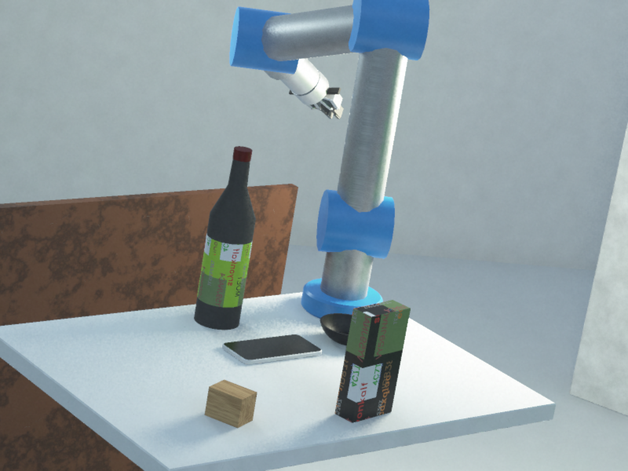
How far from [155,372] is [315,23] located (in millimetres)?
705

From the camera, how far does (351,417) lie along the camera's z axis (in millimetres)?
3037

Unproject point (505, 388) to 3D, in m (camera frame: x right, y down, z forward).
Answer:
(0.310, 0.249, 3.271)

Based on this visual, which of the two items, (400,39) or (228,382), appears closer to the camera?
(228,382)

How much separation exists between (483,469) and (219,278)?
5.150 ft

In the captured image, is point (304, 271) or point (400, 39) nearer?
point (400, 39)

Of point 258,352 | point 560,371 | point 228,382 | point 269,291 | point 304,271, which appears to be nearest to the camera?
point 228,382

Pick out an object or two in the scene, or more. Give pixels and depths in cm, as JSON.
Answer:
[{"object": "phone", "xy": [272, 349], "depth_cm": 324.8}, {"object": "block", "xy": [231, 403], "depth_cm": 295.0}]

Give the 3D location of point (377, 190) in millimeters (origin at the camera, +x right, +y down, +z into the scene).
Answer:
(107, -76, 3398)

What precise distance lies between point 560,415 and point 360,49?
1980 mm

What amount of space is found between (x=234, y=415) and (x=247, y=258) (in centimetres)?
41.6

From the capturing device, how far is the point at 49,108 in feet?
18.77

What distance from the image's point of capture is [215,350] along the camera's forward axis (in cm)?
322.8

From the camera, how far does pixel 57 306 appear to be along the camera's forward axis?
11.519ft

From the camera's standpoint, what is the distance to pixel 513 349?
17.943ft

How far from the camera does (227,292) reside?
10.818 ft

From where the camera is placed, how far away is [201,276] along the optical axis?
10.875 ft

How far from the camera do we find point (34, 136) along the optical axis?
5.74 metres
